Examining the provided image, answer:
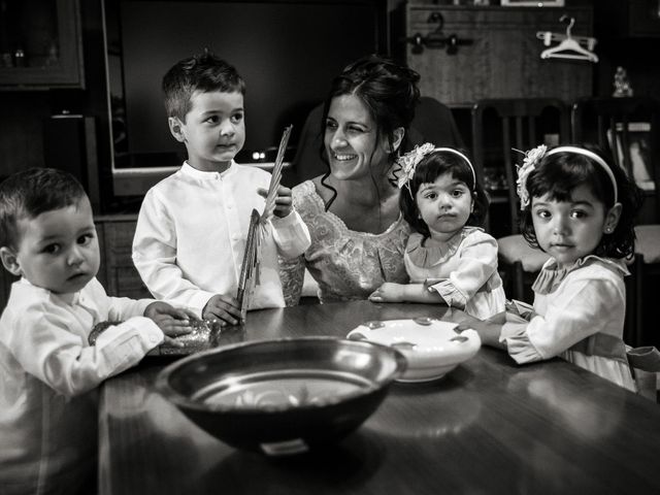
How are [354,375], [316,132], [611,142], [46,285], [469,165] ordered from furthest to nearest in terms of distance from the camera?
1. [611,142]
2. [316,132]
3. [469,165]
4. [46,285]
5. [354,375]

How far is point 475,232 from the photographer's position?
1.83 m

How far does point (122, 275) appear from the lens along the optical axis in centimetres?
349

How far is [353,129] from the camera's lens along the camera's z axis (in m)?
1.98

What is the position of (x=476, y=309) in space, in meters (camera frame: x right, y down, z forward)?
(0.36, 0.15, 1.78)

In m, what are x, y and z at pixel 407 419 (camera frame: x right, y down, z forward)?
(0.10, 0.22, 0.94)

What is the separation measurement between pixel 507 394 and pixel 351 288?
103 centimetres

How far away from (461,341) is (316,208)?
1.08 metres

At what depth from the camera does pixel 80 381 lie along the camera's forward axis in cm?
110

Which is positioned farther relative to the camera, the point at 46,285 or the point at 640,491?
the point at 46,285

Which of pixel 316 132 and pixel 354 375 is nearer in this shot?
pixel 354 375

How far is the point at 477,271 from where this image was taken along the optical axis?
172 cm

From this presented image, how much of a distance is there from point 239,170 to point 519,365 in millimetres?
951

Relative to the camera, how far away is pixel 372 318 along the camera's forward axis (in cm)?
152

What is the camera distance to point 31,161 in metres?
4.01

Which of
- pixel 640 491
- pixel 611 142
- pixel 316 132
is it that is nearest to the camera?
pixel 640 491

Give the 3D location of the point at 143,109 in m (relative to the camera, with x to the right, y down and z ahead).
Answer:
(-0.98, -0.72, 3.81)

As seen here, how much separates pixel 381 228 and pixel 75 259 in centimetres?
109

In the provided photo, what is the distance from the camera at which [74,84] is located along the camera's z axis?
3.66m

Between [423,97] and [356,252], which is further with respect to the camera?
[423,97]

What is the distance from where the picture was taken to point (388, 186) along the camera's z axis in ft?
7.06

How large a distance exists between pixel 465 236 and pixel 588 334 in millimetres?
594

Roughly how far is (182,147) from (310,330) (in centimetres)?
262
